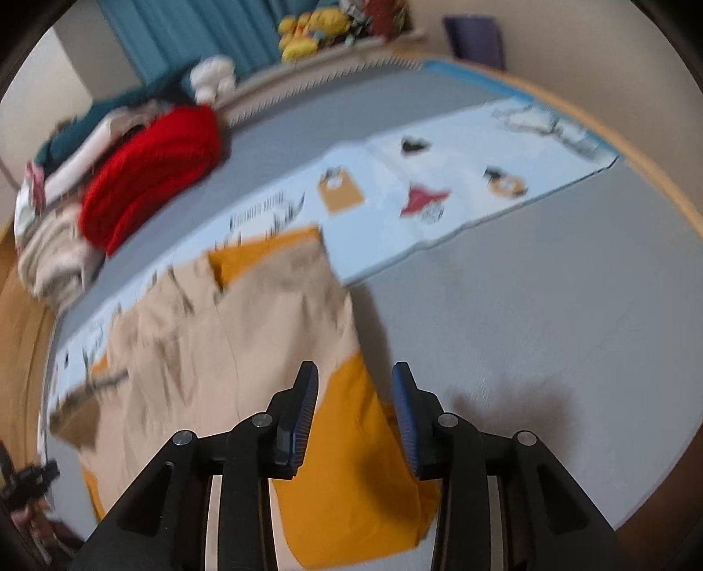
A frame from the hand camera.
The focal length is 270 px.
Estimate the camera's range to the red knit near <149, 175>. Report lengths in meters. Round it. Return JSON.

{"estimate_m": 0.56}

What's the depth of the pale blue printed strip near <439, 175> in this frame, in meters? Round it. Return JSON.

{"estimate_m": 0.36}

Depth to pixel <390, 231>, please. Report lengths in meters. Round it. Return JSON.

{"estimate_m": 0.33}

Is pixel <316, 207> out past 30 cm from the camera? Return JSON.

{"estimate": true}

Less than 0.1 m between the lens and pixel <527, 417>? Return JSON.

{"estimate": false}

